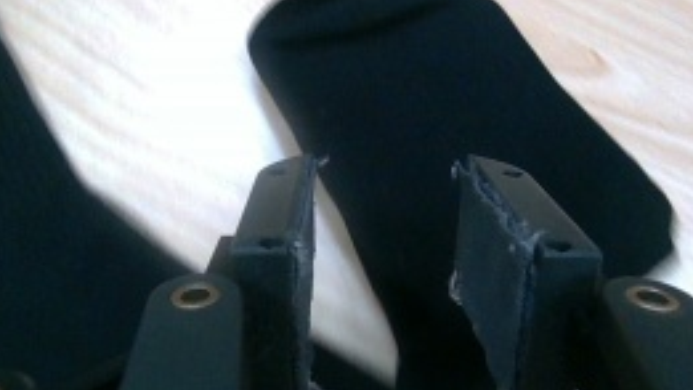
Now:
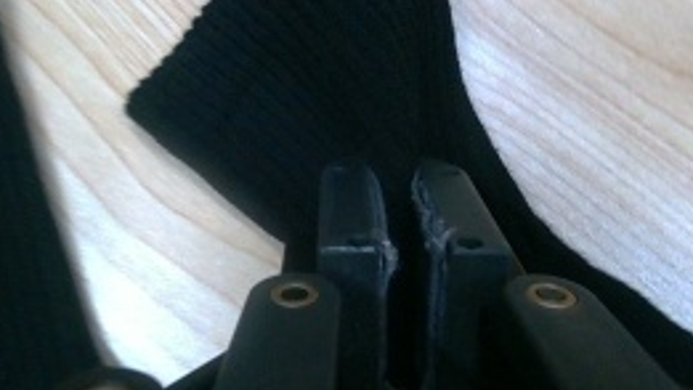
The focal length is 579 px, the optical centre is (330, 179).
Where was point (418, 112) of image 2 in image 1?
[288, 41]
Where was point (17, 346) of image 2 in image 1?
[31, 207]
